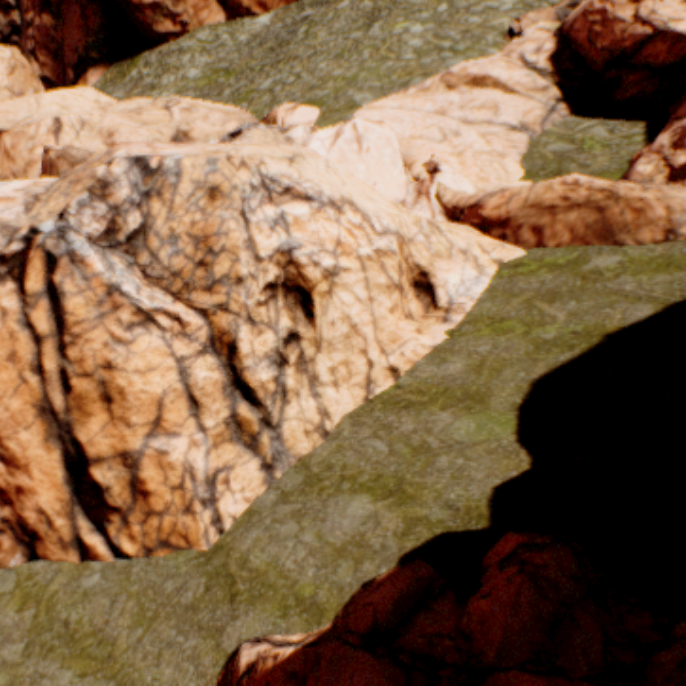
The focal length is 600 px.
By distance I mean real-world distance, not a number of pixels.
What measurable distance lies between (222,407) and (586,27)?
76.0 ft

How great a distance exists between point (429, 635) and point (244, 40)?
151ft

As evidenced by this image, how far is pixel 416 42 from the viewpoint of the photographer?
114 ft

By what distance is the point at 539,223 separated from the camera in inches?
780

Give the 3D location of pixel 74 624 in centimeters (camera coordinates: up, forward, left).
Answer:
(-614, 1191, 582)

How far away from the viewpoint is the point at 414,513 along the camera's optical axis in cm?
1217

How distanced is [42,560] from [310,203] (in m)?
11.2

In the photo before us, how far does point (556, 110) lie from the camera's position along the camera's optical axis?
27.7 meters

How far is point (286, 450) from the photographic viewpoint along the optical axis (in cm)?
1434

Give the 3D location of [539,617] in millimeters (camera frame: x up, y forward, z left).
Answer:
(-3985, 9012, -2763)

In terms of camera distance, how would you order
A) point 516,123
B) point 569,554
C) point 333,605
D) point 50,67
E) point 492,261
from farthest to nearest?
1. point 50,67
2. point 516,123
3. point 492,261
4. point 333,605
5. point 569,554

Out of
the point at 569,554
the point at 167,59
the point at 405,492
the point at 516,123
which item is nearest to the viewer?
the point at 569,554

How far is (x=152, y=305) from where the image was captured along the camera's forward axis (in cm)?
1356

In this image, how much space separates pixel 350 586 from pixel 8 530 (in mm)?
8901

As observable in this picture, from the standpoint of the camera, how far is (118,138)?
89.6 feet

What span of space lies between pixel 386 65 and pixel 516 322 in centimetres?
2183

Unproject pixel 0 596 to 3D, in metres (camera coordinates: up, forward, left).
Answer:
(-6.15, 13.04, 8.27)

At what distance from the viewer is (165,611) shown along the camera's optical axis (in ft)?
38.2

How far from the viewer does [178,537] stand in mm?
13027

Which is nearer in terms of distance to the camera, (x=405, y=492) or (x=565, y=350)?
(x=405, y=492)

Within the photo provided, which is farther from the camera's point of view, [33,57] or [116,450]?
[33,57]

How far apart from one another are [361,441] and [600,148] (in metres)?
16.5

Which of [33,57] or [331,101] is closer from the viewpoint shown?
[331,101]
